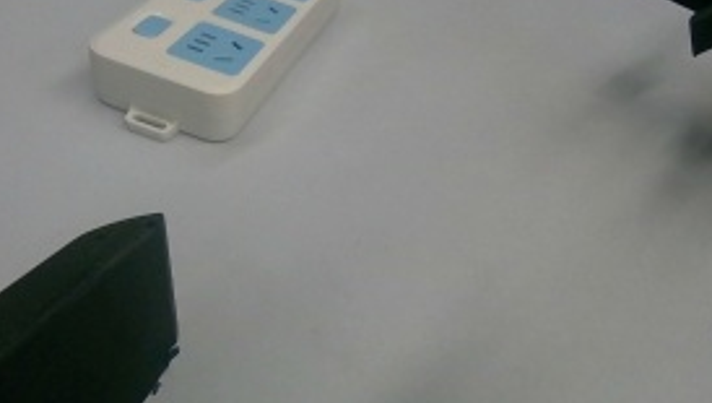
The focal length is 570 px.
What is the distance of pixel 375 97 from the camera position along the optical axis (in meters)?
0.31

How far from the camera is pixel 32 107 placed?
0.26m

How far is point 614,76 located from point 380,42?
173 mm

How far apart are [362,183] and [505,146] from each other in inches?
3.63

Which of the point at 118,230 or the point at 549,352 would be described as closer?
the point at 118,230

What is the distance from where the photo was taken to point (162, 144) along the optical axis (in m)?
0.26

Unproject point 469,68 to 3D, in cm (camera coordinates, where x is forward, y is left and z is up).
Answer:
(35.6, -7.3, 8.5)

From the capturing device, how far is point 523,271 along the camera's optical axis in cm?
24.7

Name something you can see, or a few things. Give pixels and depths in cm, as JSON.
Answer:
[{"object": "power strip", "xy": [222, 32], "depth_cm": 27.5}]

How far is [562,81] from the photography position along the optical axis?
369 mm

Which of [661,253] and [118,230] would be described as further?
[661,253]

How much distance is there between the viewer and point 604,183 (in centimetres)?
30.3

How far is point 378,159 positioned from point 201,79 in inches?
3.53

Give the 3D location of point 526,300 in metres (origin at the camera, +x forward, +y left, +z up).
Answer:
(0.237, -0.073, -0.042)

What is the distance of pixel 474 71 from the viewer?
35.5 centimetres

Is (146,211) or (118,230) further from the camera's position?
(146,211)

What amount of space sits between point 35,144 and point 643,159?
0.32 metres

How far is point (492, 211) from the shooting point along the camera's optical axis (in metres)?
0.27
